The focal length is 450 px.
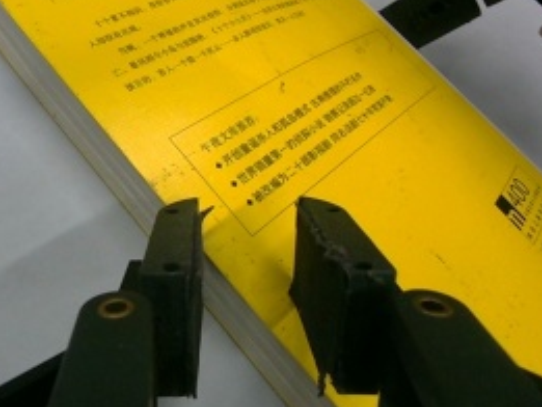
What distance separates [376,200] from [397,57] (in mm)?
78

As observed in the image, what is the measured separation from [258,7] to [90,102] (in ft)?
0.267

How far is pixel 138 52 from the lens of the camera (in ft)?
0.366

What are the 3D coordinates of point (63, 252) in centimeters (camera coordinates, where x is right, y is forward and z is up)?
(-5.2, 10.8, -1.2)

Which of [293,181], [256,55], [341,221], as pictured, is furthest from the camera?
[256,55]

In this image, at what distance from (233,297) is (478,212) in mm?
97

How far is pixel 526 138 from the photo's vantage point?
0.802 feet

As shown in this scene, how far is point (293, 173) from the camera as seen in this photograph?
117 millimetres

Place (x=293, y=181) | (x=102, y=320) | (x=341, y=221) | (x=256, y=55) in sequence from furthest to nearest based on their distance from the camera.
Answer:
(x=256, y=55), (x=293, y=181), (x=341, y=221), (x=102, y=320)

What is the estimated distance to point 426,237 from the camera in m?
0.133

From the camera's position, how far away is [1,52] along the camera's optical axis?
4.98 inches

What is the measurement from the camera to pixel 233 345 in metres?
0.106

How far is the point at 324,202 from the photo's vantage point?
3.75 inches

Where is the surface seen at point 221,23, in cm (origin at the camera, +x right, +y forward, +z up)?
(-1.6, 13.8, 5.5)

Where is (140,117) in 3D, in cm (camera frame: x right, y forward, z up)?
(-3.0, 10.0, 2.0)

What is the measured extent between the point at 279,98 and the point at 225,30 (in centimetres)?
2.8

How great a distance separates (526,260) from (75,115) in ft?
0.459

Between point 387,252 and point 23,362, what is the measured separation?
9.1 centimetres

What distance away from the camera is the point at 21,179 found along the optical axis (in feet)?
0.368

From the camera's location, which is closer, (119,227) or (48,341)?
(48,341)

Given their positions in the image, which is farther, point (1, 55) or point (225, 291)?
point (1, 55)

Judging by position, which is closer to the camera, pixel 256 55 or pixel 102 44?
pixel 102 44

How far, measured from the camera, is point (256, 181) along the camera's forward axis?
0.108 meters
